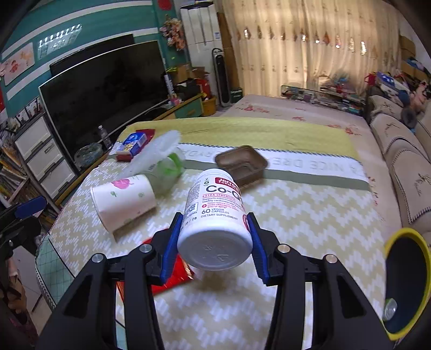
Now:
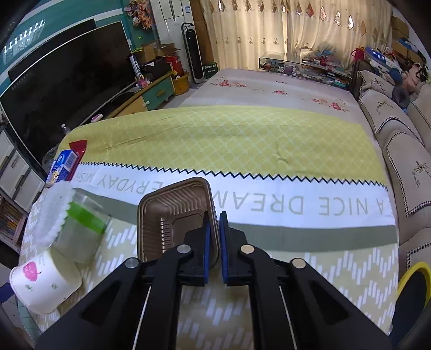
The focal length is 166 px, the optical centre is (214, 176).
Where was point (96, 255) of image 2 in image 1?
[172, 189]
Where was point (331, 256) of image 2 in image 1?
[319, 187]
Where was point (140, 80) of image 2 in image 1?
[173, 98]
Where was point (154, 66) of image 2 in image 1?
[186, 86]
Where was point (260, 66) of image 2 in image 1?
[282, 93]
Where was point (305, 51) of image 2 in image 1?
[322, 79]
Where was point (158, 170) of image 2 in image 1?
[219, 146]
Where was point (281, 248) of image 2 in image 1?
[290, 180]
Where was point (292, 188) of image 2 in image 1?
[295, 156]
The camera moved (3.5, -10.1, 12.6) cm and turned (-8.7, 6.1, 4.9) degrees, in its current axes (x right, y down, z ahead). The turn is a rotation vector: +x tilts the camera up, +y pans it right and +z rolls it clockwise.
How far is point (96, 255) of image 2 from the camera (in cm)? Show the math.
Same point in image 1: (172, 189)
Lens distortion: too large to triangulate
Estimated depth ≈ 13.5 cm
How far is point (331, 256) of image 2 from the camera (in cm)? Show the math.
Same point in image 1: (319, 187)
Lens distortion: too large to triangulate
Estimated depth ≈ 10.7 cm
